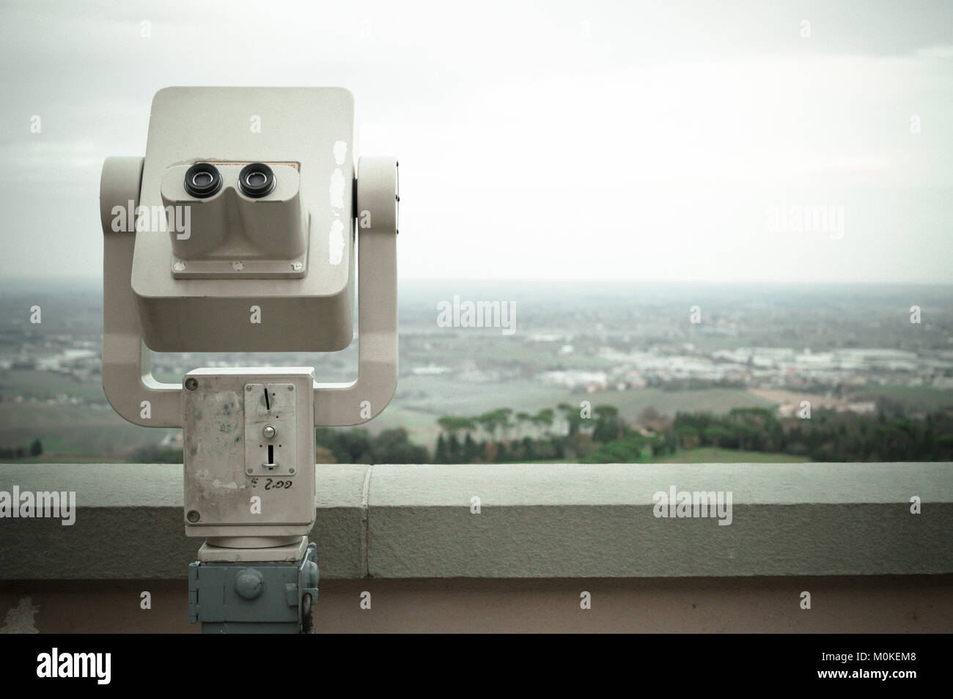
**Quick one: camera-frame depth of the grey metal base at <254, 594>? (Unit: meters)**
The camera is 1.42 meters from the grey metal base at <254, 594>.

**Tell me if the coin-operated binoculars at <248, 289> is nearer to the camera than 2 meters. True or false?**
true

